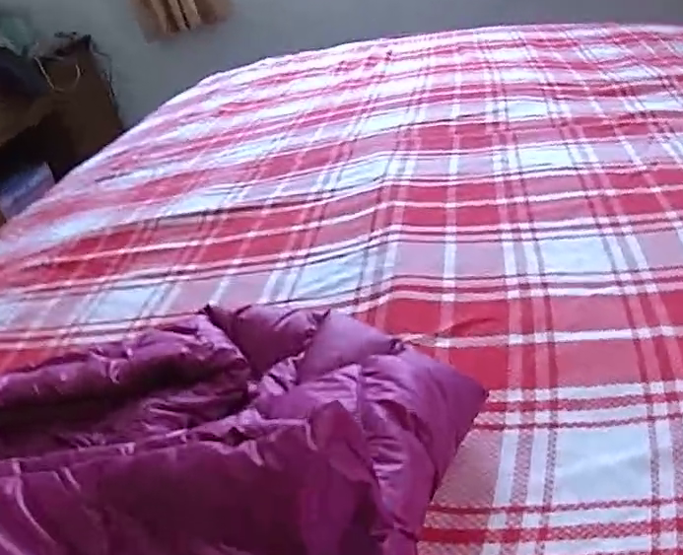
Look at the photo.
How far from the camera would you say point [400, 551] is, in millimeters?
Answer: 181 millimeters.
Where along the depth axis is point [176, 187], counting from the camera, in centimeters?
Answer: The depth is 65.8 centimeters.
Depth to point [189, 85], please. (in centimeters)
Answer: 227.4 centimeters from the camera.
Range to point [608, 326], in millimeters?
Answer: Looks like 304 millimeters.
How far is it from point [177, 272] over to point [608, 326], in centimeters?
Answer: They're about 32.2 centimeters apart.
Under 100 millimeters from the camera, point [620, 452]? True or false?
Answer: False.
